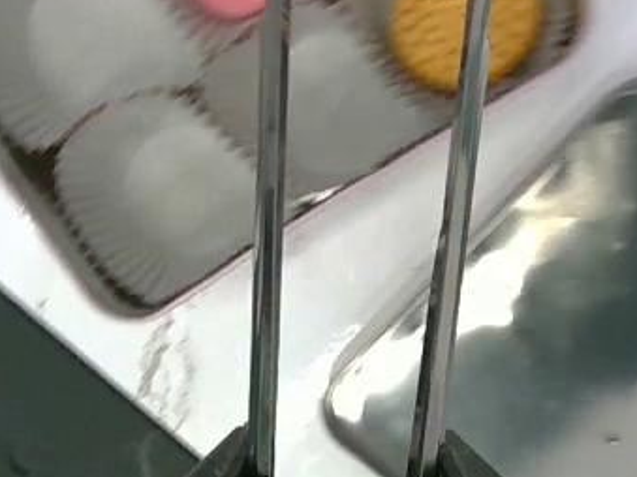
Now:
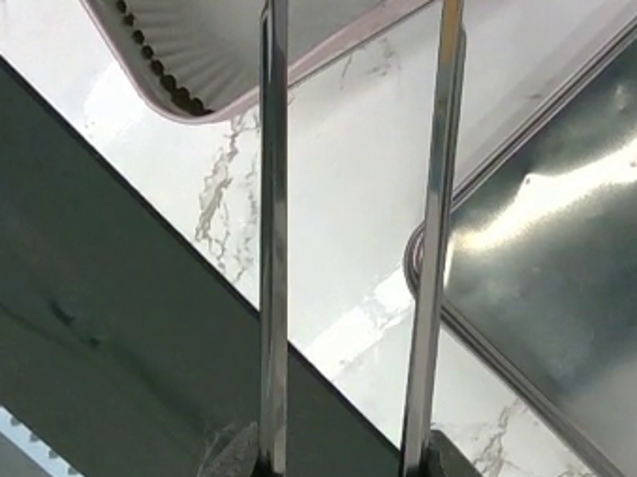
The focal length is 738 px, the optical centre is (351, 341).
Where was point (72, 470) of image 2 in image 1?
out of view
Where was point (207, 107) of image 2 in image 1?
[145, 299]
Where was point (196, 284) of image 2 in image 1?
[141, 435]
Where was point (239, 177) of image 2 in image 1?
[175, 343]
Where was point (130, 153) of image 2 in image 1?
[77, 327]
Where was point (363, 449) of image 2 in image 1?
out of view
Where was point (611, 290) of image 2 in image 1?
[498, 419]
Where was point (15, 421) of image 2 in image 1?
out of view
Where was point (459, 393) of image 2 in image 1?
out of view
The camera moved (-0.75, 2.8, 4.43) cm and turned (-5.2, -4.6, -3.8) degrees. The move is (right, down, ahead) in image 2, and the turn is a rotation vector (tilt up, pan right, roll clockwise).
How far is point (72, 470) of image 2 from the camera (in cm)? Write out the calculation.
Match in image 1: out of view, so can't triangulate
Estimated depth ≈ 32.3 cm
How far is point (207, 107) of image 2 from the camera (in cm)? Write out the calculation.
Match in image 1: (145, 299)
Lens distortion: small
Corrected for the turn = (145, 299) rotated by (5.2, 4.6, 3.8) degrees = (211, 221)
Shift in y = 221 - 107 = 114 px
Pixels from centre = 221 - 341 = -120 px
Depth = (focal length × move down - pixels from centre × move ahead) / shift = (738 × 2.8 - (-120) × 4.43) / 114 = (2066.4 - (-531.6)) / 114 = 2598 / 114 = 22.8 cm
